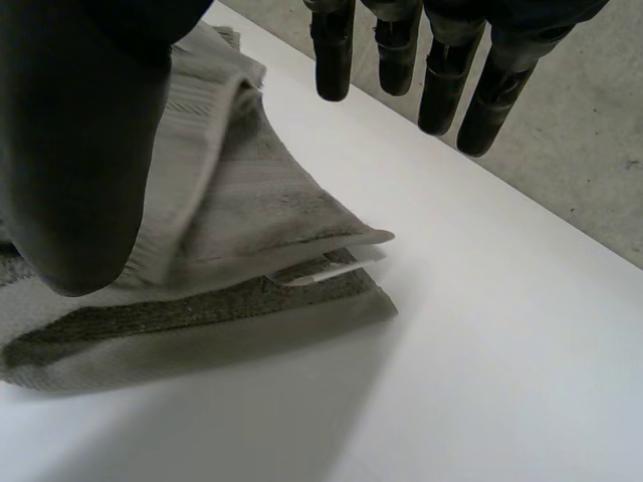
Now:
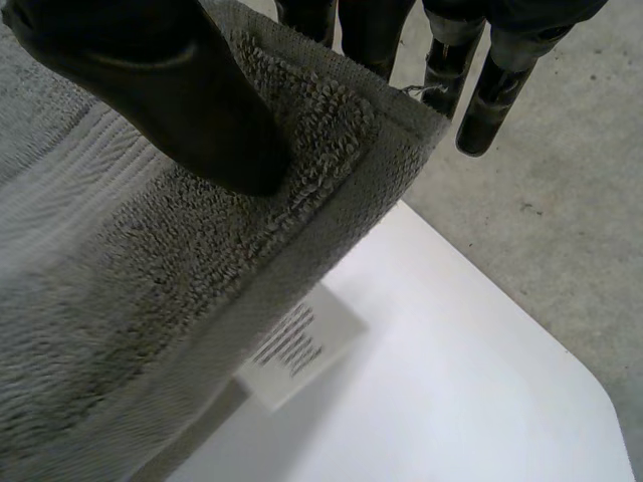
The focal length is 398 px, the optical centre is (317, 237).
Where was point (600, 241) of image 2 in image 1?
out of view
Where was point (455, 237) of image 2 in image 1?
[555, 204]
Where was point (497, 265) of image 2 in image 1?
[604, 226]
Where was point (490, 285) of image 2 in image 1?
[600, 247]
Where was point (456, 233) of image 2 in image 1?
[556, 200]
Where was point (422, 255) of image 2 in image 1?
[532, 227]
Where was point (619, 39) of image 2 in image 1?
out of view
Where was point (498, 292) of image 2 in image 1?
[610, 253]
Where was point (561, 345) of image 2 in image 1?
out of view
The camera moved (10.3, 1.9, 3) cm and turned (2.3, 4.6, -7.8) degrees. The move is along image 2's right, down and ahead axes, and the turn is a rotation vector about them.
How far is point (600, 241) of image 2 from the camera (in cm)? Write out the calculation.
Same point in image 1: out of view, so can't triangulate
Depth ≈ 48.8 cm
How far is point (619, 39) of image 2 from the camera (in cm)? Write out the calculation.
Same point in image 1: out of view, so can't triangulate
Depth ≈ 43.7 cm
